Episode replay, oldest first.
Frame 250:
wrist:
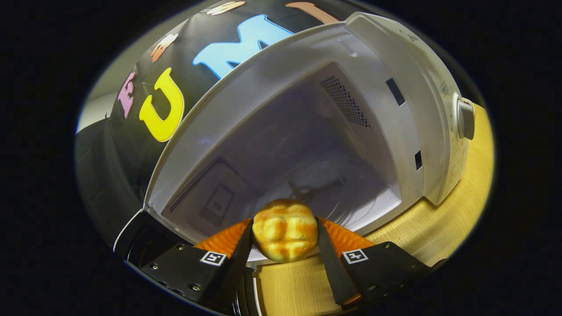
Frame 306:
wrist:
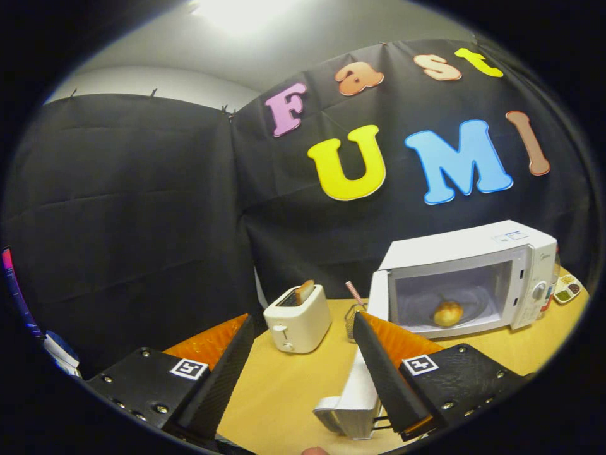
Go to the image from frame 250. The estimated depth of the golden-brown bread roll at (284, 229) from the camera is 107 mm.
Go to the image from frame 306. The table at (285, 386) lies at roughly 329 mm from the camera.
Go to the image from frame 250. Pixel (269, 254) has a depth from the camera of 98 mm.
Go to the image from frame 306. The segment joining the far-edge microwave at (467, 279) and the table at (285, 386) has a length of 591 mm.
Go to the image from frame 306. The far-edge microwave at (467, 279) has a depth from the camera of 448 mm.
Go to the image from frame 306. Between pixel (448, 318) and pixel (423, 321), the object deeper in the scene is pixel (423, 321).
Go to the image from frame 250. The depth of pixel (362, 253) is 60 mm.
